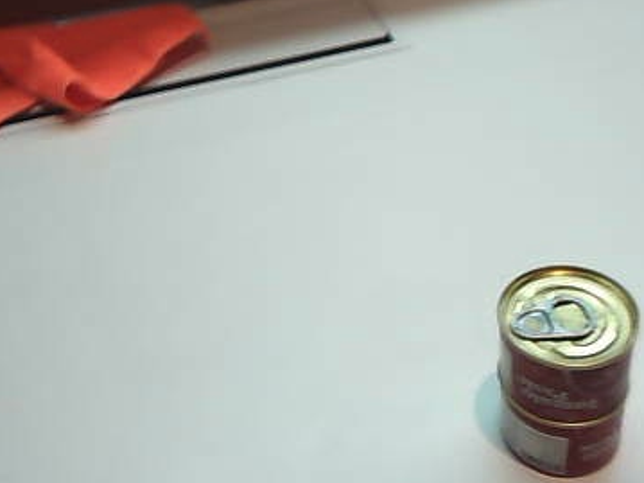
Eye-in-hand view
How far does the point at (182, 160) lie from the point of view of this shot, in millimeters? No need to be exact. 556
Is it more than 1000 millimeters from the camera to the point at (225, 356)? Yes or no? No
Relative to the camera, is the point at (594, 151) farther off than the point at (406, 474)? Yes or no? Yes
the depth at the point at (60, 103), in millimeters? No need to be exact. 604
